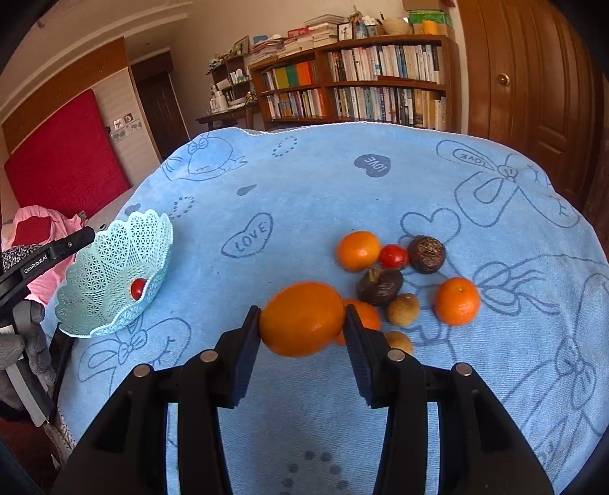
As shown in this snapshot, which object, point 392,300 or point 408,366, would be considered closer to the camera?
point 408,366

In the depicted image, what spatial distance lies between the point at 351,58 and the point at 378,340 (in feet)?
5.032

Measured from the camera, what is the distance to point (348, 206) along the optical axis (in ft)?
0.956

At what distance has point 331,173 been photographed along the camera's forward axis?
36.1 centimetres

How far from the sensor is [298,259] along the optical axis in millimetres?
246

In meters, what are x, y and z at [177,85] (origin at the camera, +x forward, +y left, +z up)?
(3.677, 2.777, 3.663)

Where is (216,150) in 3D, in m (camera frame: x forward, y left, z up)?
(0.465, 0.193, 0.225)

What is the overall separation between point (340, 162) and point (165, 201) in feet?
1.079

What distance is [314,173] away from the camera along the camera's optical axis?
37.1 cm

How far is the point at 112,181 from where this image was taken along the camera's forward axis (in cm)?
232.0

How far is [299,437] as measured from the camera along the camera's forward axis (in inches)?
4.85

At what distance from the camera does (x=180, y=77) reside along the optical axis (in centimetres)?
335.0

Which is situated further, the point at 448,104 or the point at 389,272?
the point at 448,104

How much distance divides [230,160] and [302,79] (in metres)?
1.432

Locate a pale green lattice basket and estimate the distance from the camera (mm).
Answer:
[114, 278], 276 mm

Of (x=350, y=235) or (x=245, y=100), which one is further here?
(x=245, y=100)

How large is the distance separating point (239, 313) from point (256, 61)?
2098mm

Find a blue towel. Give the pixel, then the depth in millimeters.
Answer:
(305, 198), 322 millimeters

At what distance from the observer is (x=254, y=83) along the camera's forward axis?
165.9cm
